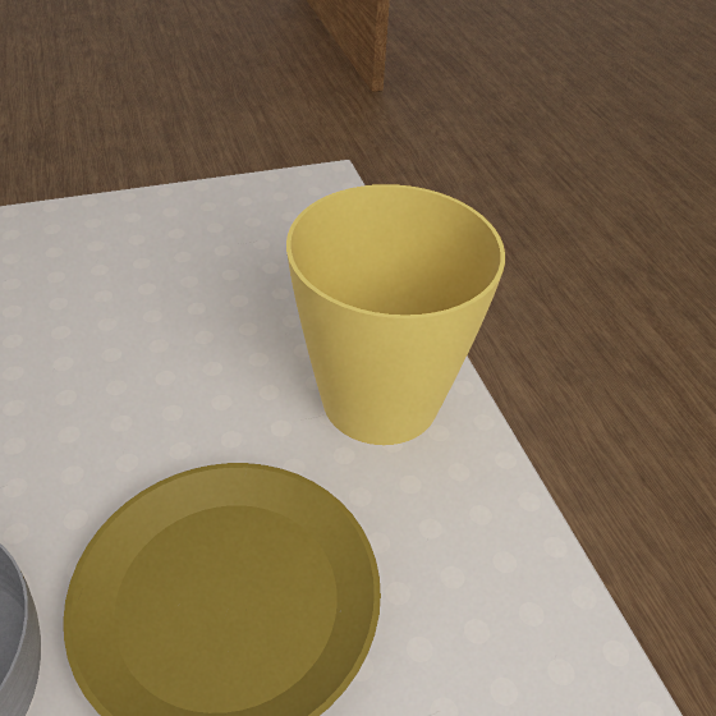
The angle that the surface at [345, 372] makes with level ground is 81°.
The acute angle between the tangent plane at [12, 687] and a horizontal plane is 89°.
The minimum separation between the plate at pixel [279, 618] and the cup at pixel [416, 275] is 3.8 cm.
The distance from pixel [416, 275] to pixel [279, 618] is 18.5 cm.
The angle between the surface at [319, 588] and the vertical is 90°.
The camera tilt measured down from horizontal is 45°.
